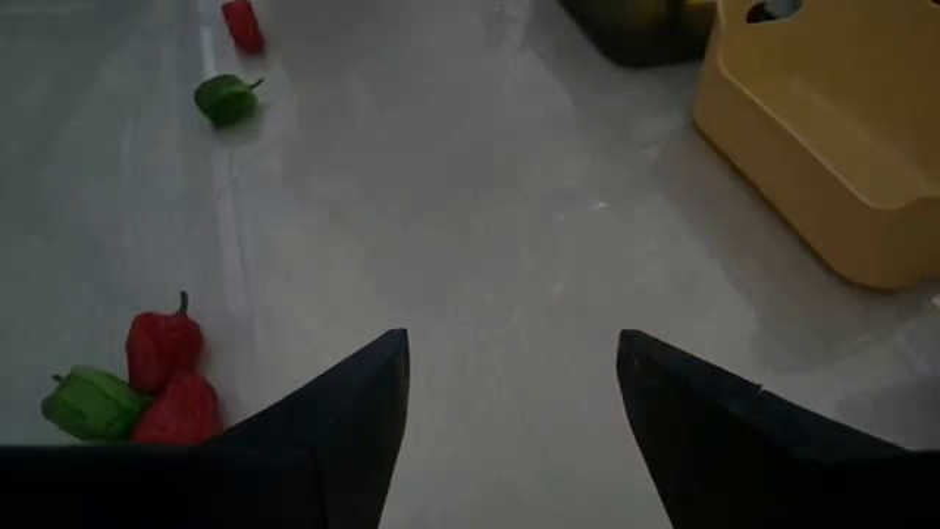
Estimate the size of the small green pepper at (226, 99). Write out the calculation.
Actual span ≈ 3.2 cm
Edge pixels: (222, 126), (230, 75)
Span in pixels = √((230 - 222)² + (126 - 75)²) = 52 px
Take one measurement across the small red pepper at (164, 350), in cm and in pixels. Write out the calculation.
Actual span ≈ 2.9 cm
Edge pixels: (145, 313), (176, 373)
Span in pixels = √((176 - 145)² + (373 - 313)²) = 68 px
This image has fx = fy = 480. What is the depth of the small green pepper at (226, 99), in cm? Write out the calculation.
Distance = focal length · actual span / span in pixels = 480 · 3.2 / 52 = 29.5 cm
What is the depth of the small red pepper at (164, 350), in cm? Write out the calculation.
Distance = focal length · actual span / span in pixels = 480 · 2.9 / 68 = 20.5 cm
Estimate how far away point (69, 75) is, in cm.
32.6
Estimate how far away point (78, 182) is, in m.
0.274
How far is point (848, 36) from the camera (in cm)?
33.1
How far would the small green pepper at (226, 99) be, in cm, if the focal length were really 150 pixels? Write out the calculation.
Distance = focal length · actual span / span in pixels = 150 · 3.2 / 52 = 9.2 cm
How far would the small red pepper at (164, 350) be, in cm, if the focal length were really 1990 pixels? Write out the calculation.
Distance = focal length · actual span / span in pixels = 1990 · 2.9 / 68 = 84.9 cm
